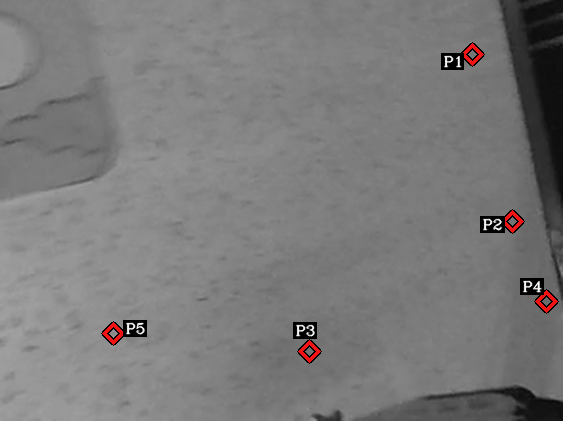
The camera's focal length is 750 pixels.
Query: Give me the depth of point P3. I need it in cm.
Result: roughly 36.6 centimeters
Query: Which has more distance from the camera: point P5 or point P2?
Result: point P2
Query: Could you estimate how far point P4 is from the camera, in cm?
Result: roughly 59.8 centimeters
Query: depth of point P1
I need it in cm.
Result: roughly 56.0 centimeters
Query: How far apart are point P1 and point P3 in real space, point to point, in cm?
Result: roughly 29.2 centimeters
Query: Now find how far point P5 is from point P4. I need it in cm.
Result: roughly 41.6 centimeters
